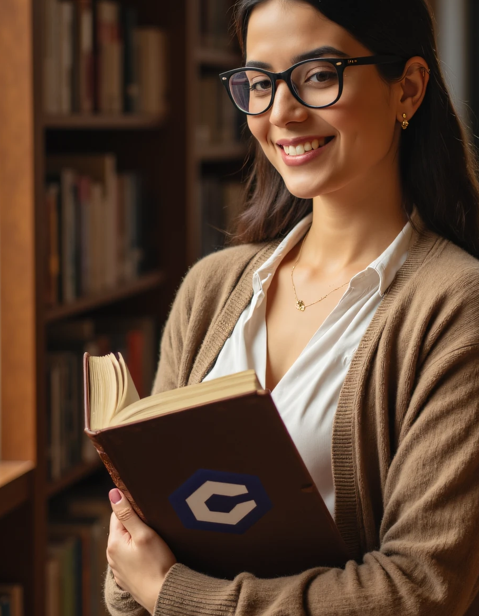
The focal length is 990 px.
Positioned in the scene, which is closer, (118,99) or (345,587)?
(345,587)

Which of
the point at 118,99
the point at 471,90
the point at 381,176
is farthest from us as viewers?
the point at 471,90

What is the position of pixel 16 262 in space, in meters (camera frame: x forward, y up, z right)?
(1.86, 0.09, -0.41)

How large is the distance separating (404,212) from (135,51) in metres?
1.44

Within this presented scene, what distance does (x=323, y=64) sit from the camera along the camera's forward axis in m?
1.14

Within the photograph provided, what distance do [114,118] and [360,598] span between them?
1.54 m

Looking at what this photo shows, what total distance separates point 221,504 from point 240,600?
0.10 meters

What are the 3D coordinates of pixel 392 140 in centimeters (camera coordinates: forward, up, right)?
(124, 21, 19)

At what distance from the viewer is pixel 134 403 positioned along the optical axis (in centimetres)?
105

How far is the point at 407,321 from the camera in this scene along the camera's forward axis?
1139 mm

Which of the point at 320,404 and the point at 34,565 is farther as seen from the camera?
the point at 34,565

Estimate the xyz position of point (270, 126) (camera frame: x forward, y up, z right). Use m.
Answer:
(1.22, 0.22, 0.04)

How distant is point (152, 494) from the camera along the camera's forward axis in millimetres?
1092

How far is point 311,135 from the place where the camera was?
3.85 feet

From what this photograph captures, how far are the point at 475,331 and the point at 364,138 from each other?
27 centimetres

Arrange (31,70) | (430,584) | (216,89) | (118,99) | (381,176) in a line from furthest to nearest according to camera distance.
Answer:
1. (216,89)
2. (118,99)
3. (31,70)
4. (381,176)
5. (430,584)

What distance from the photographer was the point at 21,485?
1.89 m

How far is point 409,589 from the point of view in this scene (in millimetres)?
1029

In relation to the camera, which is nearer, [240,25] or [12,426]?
[240,25]

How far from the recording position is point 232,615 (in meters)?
1.07

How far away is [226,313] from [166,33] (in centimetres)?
154

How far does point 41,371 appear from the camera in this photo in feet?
6.27

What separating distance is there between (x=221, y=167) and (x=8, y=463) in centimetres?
182
